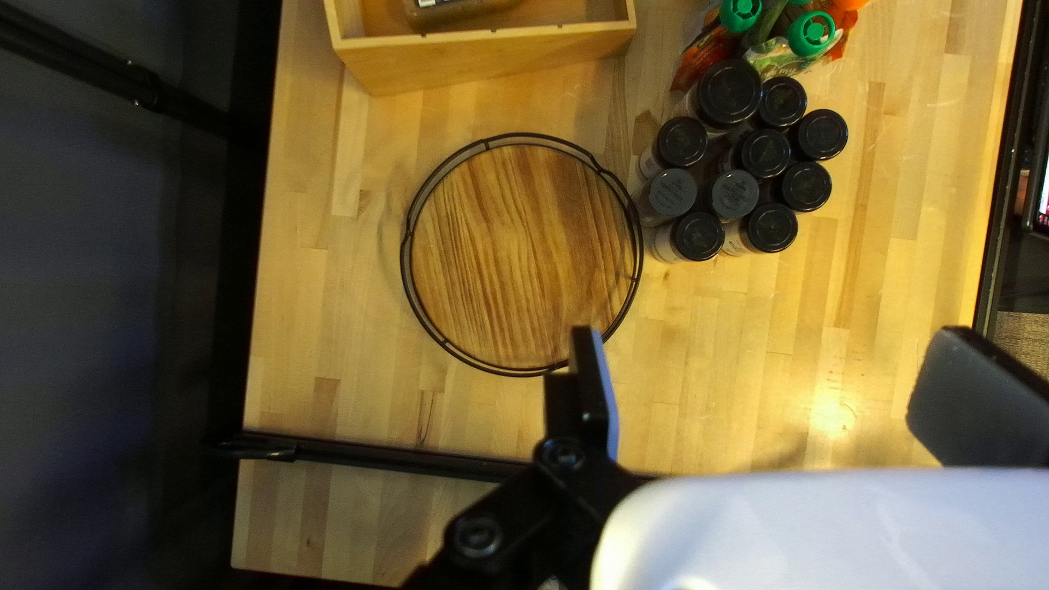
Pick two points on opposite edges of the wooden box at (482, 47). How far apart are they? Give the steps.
Actual span ≈ 27.8 cm
Opposite edges: (333, 47), (625, 47)
Span in the image = 625 − 333 = 292 px
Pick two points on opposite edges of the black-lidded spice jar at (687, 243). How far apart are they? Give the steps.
Actual span ≈ 3.9 cm
Opposite edges: (686, 215), (688, 260)
Span in the image = √((688 − 686)² + (260 − 215)²) = 45 px
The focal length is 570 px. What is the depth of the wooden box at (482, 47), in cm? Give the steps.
Distance from the camera = focal length × actual span / span in the image = 570 × 27.8 / 292 = 54.3 cm
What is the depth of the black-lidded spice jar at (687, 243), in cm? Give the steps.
Distance from the camera = focal length × actual span / span in the image = 570 × 3.9 / 45 = 49.4 cm
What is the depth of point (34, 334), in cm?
52.4
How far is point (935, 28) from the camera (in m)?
0.593
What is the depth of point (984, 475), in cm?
8.0
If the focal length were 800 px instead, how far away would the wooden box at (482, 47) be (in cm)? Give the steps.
Distance from the camera = focal length × actual span / span in the image = 800 × 27.8 / 292 = 76.2 cm
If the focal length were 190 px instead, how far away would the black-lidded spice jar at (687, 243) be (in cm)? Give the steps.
Distance from the camera = focal length × actual span / span in the image = 190 × 3.9 / 45 = 16.5 cm
